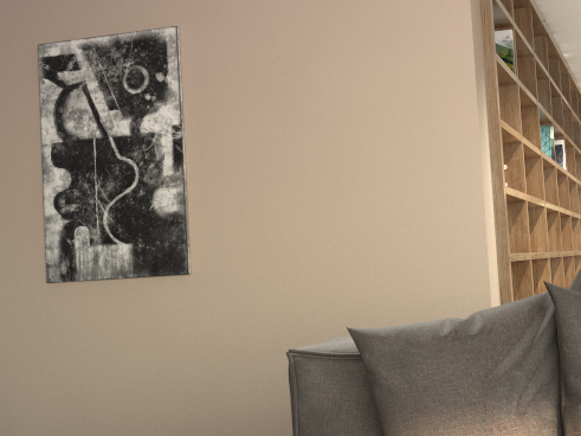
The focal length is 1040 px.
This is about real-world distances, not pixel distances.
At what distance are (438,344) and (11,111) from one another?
12.4 feet

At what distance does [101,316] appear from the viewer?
16.6 feet

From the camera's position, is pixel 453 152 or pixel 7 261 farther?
pixel 7 261

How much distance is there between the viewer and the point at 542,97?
24.1 ft

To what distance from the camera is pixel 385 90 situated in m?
4.59

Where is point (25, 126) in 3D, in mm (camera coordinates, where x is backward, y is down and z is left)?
(-5236, -454, 1300)

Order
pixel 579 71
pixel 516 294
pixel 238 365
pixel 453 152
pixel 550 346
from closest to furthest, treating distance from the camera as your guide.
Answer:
pixel 550 346 < pixel 453 152 < pixel 238 365 < pixel 516 294 < pixel 579 71

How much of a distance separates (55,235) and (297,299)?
126cm

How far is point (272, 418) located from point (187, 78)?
1.62 m

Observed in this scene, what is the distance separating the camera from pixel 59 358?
16.8 feet

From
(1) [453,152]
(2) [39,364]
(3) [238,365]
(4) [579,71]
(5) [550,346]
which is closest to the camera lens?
(5) [550,346]

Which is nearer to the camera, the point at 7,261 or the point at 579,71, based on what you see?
the point at 7,261

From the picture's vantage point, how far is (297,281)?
186 inches

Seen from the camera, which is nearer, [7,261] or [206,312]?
[206,312]

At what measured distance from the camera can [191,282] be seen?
16.1 ft

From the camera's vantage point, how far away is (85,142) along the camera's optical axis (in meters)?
5.08

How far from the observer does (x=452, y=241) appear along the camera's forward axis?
4467mm

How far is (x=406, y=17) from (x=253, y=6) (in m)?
0.74

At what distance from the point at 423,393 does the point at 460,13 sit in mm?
2885

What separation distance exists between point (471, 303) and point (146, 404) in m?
1.62

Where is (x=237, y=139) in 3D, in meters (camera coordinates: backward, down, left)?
(-4.84, -0.36, 0.24)

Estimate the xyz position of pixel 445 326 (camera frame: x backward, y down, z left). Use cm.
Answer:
(-199, 21, -30)

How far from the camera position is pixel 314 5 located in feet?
15.5
